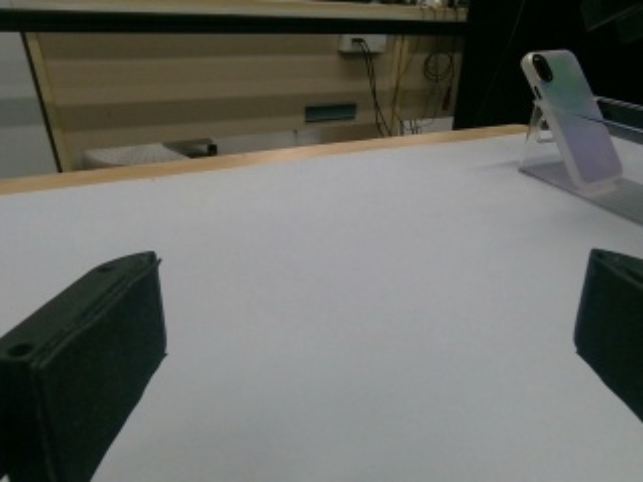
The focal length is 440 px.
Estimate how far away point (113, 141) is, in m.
1.328
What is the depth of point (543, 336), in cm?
23.5
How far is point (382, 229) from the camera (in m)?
0.335
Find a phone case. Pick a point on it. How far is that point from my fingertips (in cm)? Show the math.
Where the fingertips would meet: pixel (359, 270), depth ≈ 11.4 cm
Phone case: pixel (571, 121), depth ≈ 41.4 cm
Ahead = object depth - fingertip depth = 41.4 - 11.4 = 30.0 cm
Right of the fingertips ≈ 22.9 cm
Down from the fingertips ≈ -12.2 cm
Total distance = √(ahead² + right² + down²) = √(30.0² + 22.9² + (-12.2)²) = 39.7 cm
